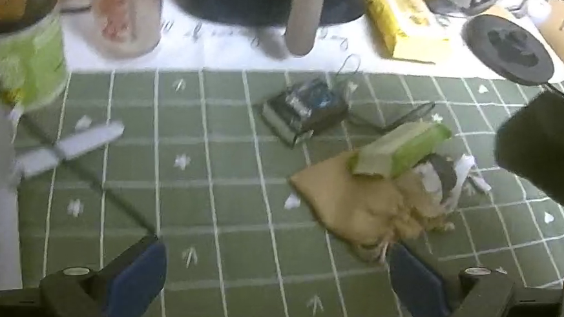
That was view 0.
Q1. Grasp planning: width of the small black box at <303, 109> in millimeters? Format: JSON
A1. {"result_mm": 57}

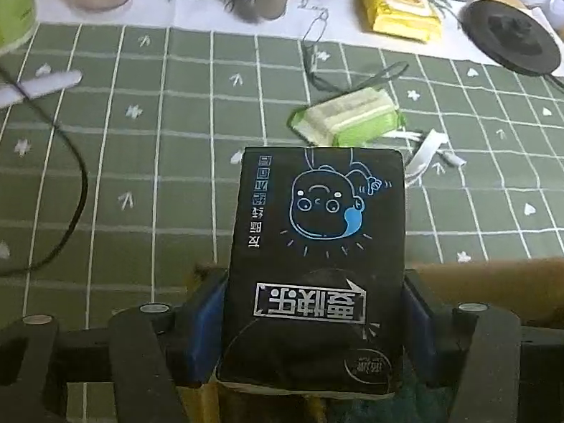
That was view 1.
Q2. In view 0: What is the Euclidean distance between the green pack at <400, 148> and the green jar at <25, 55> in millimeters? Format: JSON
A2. {"result_mm": 360}

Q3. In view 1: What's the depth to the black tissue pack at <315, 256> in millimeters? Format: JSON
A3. {"result_mm": 137}

